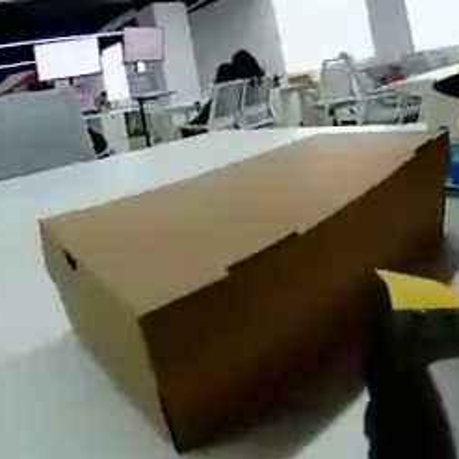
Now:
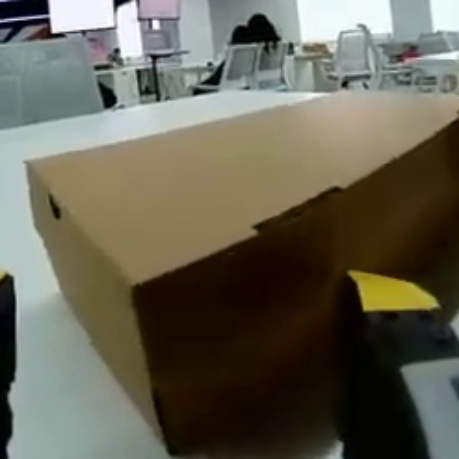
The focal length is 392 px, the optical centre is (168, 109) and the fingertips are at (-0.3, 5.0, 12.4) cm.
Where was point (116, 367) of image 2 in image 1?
[124, 384]
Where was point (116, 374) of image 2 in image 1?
[125, 390]
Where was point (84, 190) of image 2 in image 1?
[93, 240]
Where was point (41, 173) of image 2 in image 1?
[54, 230]
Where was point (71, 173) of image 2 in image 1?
[81, 227]
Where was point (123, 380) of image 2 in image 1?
[132, 394]
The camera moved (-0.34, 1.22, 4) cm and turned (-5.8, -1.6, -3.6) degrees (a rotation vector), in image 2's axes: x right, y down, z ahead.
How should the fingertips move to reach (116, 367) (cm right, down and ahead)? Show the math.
In image 1: (124, 384)
Lens distortion: too large to triangulate
Depth: about 13.5 cm
Right of the camera: about -2.2 cm
Down from the camera: about 10.6 cm
Offset = (right, down, depth) - fingertips = (-2.2, 10.6, 13.5) - (-0.3, 5.0, 12.4) = (-1.9, 5.6, 1.1) cm
Between the fingers? no
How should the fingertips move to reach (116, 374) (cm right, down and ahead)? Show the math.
In image 1: (125, 390)
Lens distortion: too large to triangulate
Depth: about 14.1 cm
Right of the camera: about -2.3 cm
Down from the camera: about 11.5 cm
Offset = (right, down, depth) - fingertips = (-2.3, 11.5, 14.1) - (-0.3, 5.0, 12.4) = (-2.0, 6.5, 1.7) cm
Between the fingers? no
